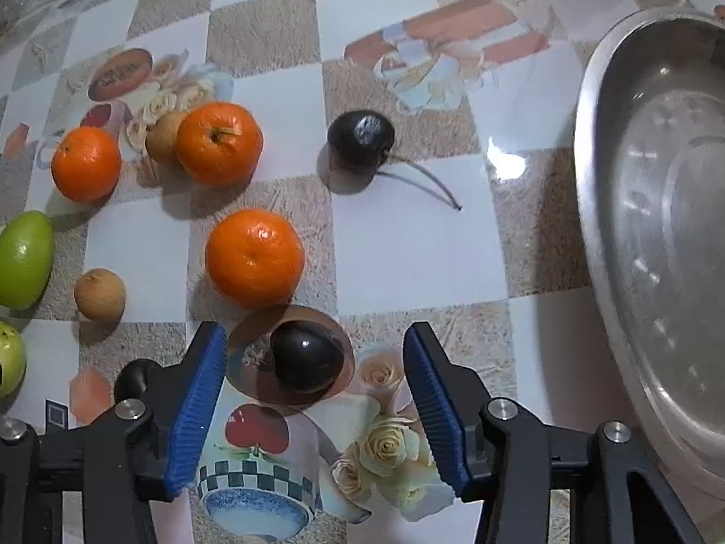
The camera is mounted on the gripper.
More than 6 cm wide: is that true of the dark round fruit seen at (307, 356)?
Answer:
No.
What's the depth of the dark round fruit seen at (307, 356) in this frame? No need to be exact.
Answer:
About 14 cm.
